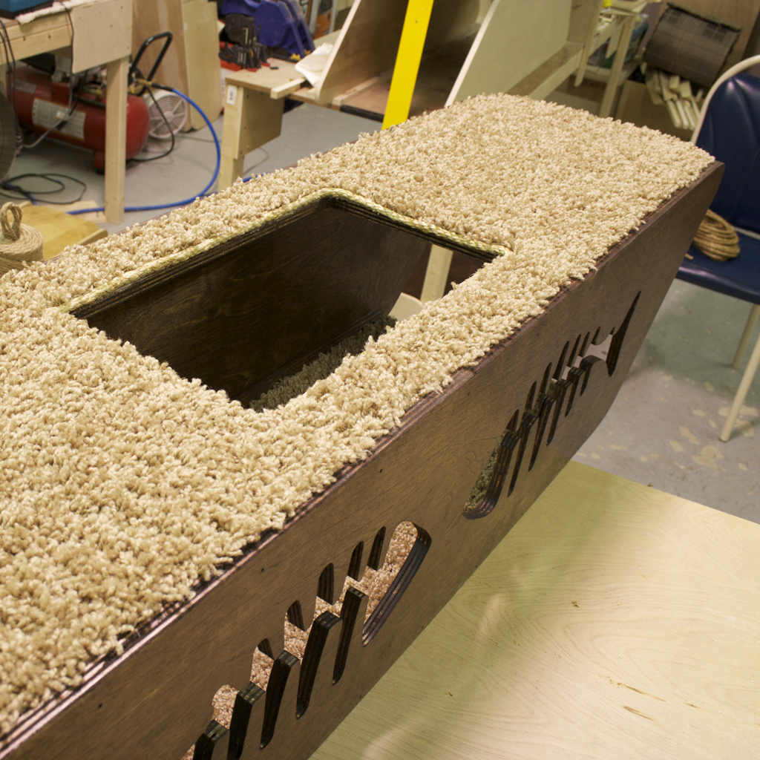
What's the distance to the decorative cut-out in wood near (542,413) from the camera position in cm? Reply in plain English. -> From where the picture was taken, the decorative cut-out in wood near (542,413) is about 109.4cm away.
